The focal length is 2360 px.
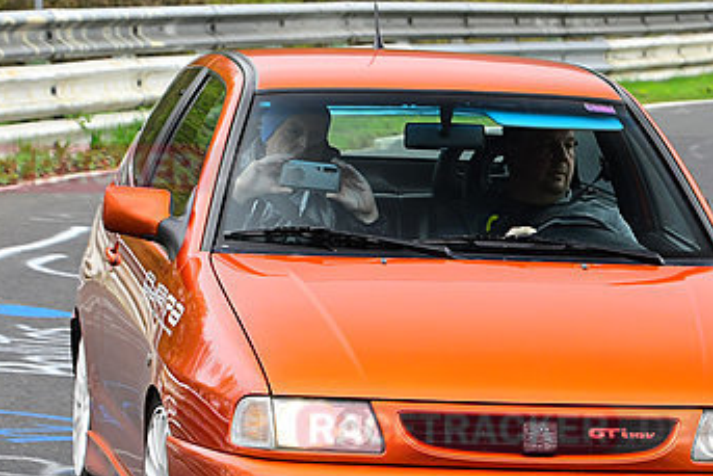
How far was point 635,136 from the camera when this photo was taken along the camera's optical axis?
23.3 ft

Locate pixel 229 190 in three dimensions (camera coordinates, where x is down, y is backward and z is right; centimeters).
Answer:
(-13, -666, -36)

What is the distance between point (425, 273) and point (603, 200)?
89 cm

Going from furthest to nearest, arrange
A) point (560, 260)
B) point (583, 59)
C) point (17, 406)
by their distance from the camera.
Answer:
1. point (583, 59)
2. point (17, 406)
3. point (560, 260)

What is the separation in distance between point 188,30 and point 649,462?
15474 mm

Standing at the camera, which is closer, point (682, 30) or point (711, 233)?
point (711, 233)

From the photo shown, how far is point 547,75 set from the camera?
24.2 feet

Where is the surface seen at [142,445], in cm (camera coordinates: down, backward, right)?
(55, -634, -57)

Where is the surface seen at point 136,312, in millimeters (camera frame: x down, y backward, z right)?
(212, -6749, -624)

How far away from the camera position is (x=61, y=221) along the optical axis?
14.7 metres

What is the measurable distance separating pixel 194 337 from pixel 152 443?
1.19ft

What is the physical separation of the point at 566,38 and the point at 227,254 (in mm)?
23390

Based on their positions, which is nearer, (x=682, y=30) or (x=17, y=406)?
(x=17, y=406)

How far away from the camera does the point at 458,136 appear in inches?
280

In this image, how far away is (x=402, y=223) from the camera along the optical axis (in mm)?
6806

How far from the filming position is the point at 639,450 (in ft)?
18.3

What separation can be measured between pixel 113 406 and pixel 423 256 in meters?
1.09

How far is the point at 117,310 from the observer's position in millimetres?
7071

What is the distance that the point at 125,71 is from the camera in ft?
63.0

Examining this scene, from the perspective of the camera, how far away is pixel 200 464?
5683 millimetres

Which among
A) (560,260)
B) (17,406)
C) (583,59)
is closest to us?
(560,260)

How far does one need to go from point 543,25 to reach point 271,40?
7.40m
